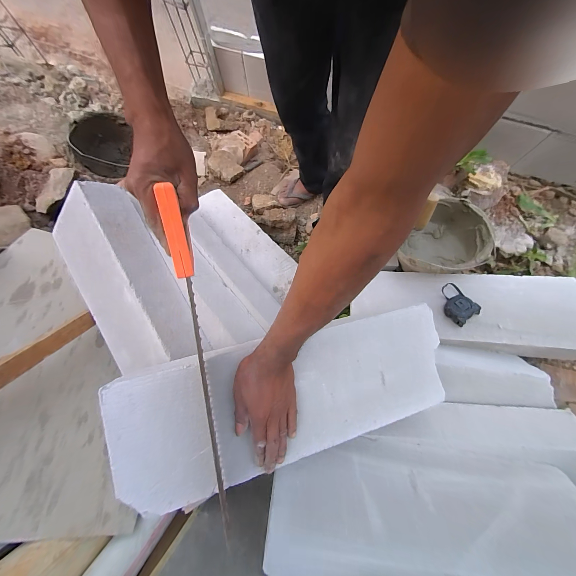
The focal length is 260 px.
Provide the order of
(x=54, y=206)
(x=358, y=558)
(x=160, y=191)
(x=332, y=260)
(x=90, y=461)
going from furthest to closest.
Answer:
(x=54, y=206), (x=90, y=461), (x=358, y=558), (x=160, y=191), (x=332, y=260)

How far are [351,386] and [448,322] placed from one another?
1.257ft

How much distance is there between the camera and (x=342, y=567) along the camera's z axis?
0.391 metres

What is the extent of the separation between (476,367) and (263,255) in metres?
0.632

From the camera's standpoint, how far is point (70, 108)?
1.030m

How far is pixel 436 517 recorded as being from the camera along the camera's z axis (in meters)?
0.438

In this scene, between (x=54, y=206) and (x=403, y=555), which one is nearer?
(x=403, y=555)

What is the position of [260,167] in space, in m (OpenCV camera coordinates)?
(-0.118, -0.515, 1.102)

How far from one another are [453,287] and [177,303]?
2.284ft

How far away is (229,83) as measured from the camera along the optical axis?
1.123m

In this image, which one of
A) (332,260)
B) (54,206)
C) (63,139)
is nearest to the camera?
(332,260)

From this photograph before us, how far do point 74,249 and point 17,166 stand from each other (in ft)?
2.119

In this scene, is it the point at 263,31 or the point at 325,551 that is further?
the point at 263,31

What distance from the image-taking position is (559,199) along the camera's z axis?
105.9 centimetres

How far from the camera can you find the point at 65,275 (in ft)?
2.422

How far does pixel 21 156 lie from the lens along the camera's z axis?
2.930 feet

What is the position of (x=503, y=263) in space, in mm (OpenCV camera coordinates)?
(632, -71, 758)

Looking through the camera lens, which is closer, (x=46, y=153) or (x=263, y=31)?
(x=263, y=31)

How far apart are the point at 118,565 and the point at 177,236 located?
55.4 centimetres

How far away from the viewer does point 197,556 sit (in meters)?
0.482

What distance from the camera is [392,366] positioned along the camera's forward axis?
48.5 cm

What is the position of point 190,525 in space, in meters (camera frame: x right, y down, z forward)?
(-0.195, 0.474, 0.515)

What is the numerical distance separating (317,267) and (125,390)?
1.068 feet
